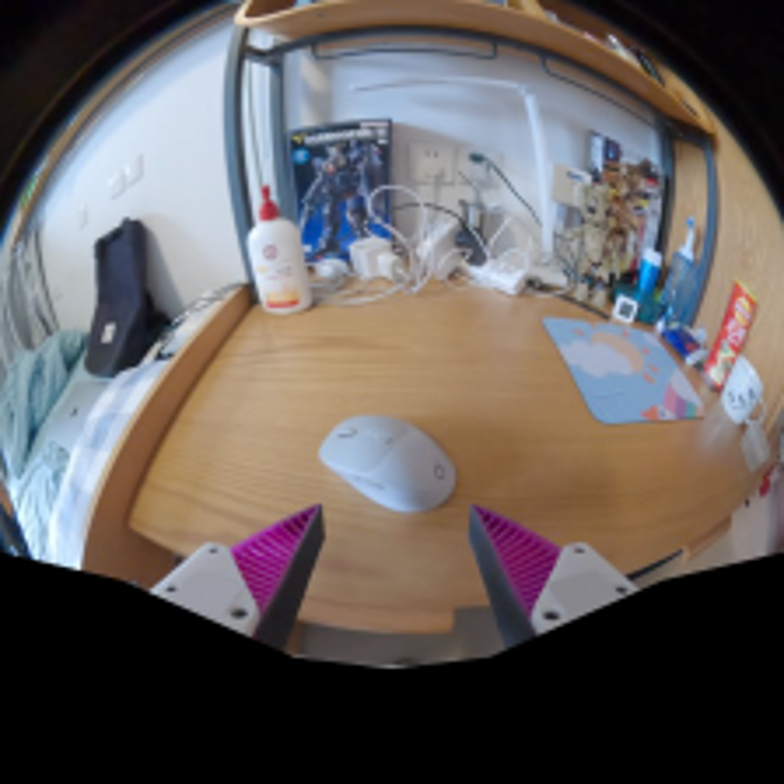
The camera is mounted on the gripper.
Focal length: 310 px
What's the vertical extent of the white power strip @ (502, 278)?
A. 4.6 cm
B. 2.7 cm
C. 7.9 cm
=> A
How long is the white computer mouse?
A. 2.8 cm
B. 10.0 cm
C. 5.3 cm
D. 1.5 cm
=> B
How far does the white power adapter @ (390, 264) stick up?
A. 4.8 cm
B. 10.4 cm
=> A
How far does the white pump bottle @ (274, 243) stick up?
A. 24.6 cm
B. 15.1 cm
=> B
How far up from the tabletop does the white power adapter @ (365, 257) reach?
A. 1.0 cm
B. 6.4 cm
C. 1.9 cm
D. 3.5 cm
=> B
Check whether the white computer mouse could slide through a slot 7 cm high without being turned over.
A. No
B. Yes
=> B
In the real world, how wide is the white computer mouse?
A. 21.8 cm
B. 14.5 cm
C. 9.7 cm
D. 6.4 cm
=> D
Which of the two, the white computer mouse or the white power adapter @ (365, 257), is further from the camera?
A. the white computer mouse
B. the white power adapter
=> B
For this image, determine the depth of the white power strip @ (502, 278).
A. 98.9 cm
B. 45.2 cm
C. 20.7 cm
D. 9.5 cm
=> B
